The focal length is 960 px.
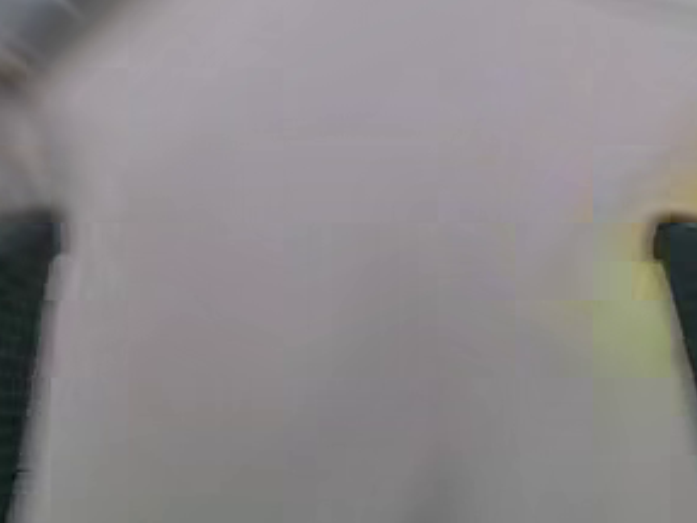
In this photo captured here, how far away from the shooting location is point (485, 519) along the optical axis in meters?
0.15

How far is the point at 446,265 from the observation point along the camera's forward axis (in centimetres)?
18.7

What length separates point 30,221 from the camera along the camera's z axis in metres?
0.10

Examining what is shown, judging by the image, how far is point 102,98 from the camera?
230 millimetres

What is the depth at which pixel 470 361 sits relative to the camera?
0.556 feet

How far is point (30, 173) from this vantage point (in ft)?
0.68

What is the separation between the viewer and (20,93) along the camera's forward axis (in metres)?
0.23

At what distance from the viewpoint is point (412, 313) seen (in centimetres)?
17.8
